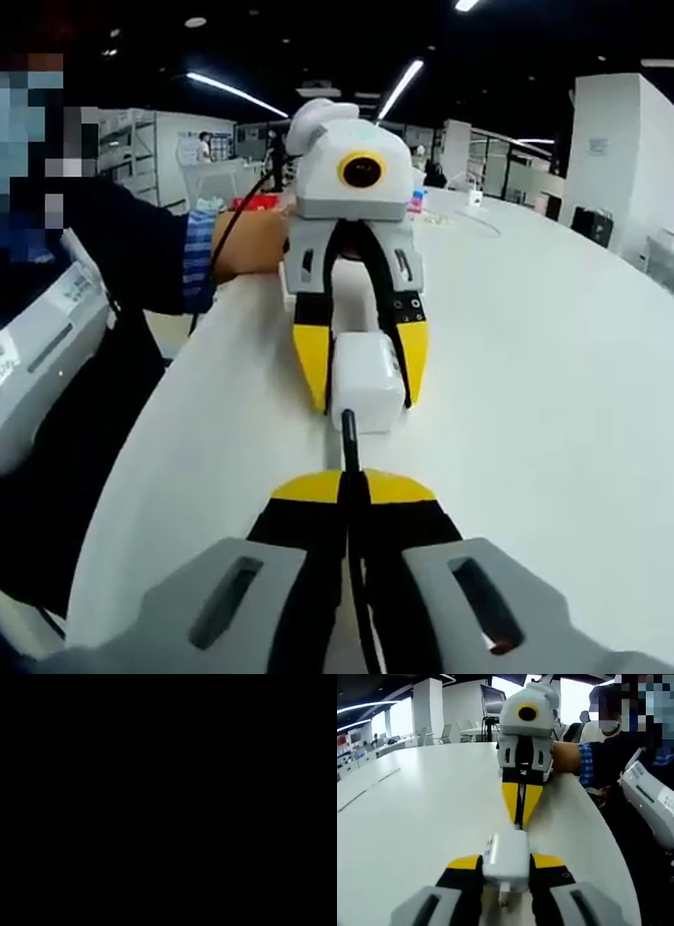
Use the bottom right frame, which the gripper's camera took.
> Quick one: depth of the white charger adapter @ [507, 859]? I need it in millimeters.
89mm
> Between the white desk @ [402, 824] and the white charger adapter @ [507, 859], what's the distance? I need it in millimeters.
175mm
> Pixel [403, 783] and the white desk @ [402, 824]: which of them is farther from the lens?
Pixel [403, 783]
